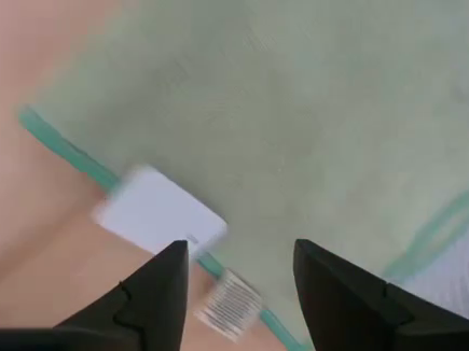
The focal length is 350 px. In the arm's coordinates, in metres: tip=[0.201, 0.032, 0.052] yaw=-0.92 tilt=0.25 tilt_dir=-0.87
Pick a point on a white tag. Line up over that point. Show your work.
White tag: pixel (151, 213)
Going straight down, the gripper lands at: (206, 203)
Offset right in the image ≈ -0.025 m
Offset up in the image ≈ -0.003 m
Image right, in the arm's axes = (cos(yaw), sin(yaw)) = (cos(-0.92), sin(-0.92)) = (0.606, -0.796)
Image up, in the arm's axes = (-sin(yaw), cos(yaw)) = (0.796, 0.606)
Move = offset right · image right + offset up · image up = -0.025 · (0.606, -0.796) + (-0.003) · (0.796, 0.606) = (-0.018, 0.018) m
New position = tip + move = (0.201, 0.032) + (-0.018, 0.018) = (0.183, 0.050) m
Distance to move = √((-0.018)² + 0.018²) = 0.025 m
Lined up before moving (within 0.02 m)? 0.025 ≥ 0.02, so no
